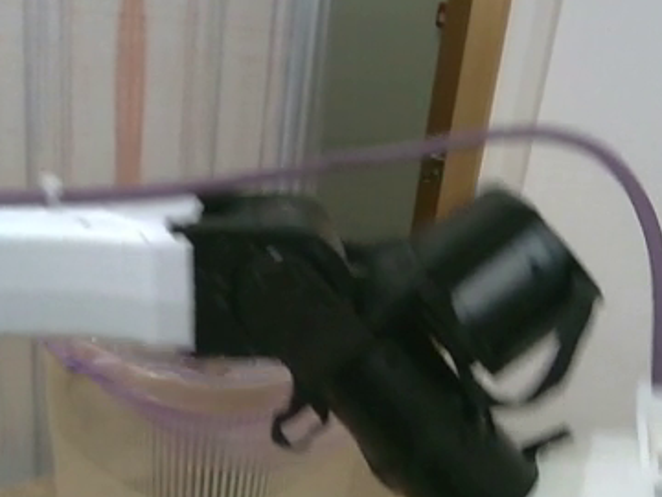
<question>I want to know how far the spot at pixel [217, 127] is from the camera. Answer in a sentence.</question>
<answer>Measured from the camera, the spot at pixel [217, 127] is 94.1 centimetres away.</answer>
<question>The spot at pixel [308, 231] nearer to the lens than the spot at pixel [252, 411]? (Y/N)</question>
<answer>Y</answer>
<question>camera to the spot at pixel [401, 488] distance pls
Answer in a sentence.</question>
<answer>The spot at pixel [401, 488] has a depth from the camera of 32.1 centimetres.</answer>
